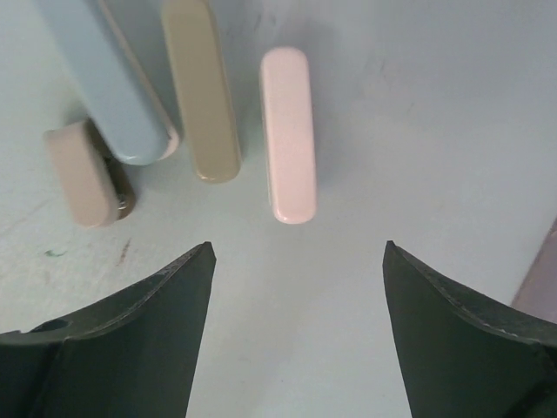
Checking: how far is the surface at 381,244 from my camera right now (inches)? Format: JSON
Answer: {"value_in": 11.5}
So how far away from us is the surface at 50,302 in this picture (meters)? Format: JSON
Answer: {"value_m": 0.275}
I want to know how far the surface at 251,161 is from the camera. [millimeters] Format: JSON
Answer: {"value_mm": 265}
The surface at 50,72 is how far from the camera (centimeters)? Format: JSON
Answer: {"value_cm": 23.8}
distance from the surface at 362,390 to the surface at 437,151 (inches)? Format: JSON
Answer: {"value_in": 8.4}
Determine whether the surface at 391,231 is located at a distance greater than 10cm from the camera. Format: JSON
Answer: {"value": true}
